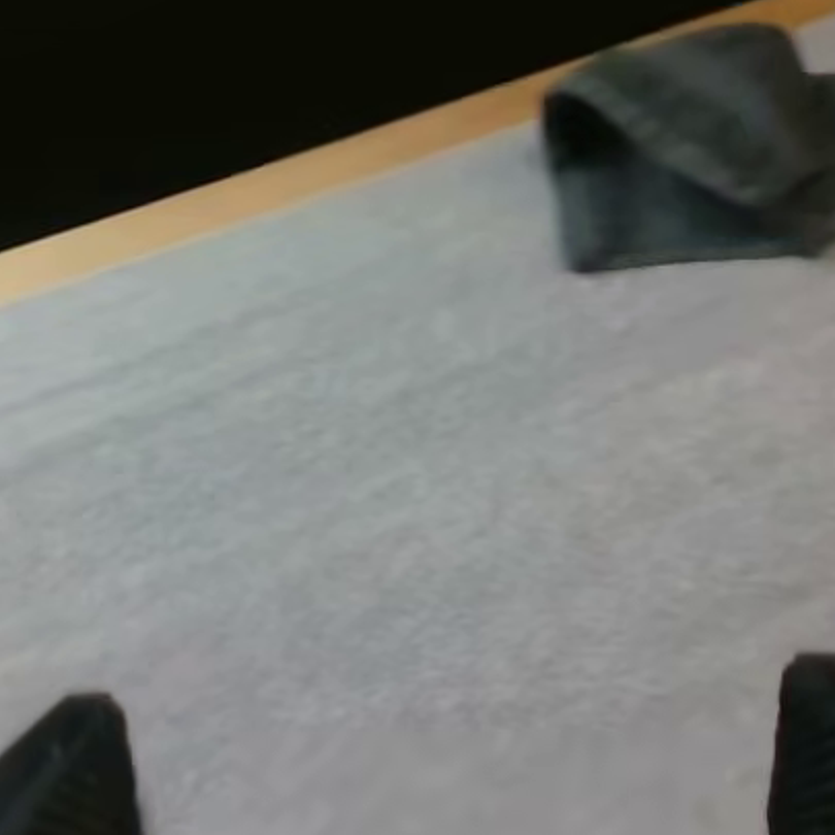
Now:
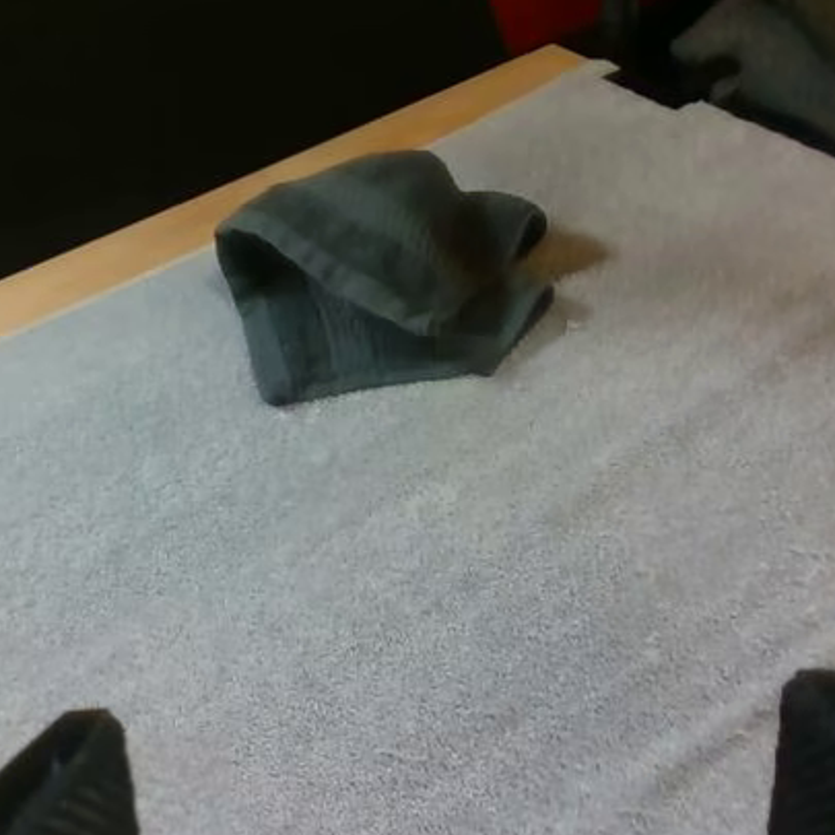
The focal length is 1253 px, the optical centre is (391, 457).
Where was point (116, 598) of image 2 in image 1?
[399, 435]
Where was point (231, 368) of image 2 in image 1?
[538, 236]
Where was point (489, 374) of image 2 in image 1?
[816, 256]
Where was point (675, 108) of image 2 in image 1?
out of view
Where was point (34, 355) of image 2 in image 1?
[346, 214]
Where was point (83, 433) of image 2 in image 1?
[385, 286]
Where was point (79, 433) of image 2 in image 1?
[381, 286]
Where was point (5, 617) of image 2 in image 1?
[293, 440]
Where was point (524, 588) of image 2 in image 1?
[830, 468]
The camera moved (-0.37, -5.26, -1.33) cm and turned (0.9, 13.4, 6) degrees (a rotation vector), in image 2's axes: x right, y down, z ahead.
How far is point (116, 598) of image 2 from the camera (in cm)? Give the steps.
Match in image 1: (399, 435)
Lens distortion: small
With the camera's turn undone = (399, 435) rotated by (-0.9, -13.4, -6) degrees = (100, 469)
Shift in y = 469 - 598 = -129 px
Pixels from centre = 469 - 457 = 12 px
Depth = (focal length * move down - pixels from centre * move ahead) / shift = (1253 * (-5.26) - 12 * (-1.33)) / (-129) = (-6590.78 - (-15.96)) / (-129) = -6574.82 / (-129) = 51.0 cm
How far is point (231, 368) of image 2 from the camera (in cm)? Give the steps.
Match in image 1: (538, 236)
Lens distortion: small
With the camera's turn undone = (538, 236) rotated by (-0.9, -13.4, -6) degrees = (221, 257)
Shift in y = 257 - 368 = -111 px
Pixels from centre = 257 - 457 = -200 px
Depth = (focal length * move down - pixels from centre * move ahead) / shift = (1253 * (-5.26) - (-200) * (-1.33)) / (-111) = (-6590.78 - 266) / (-111) = -6856.78 / (-111) = 61.8 cm
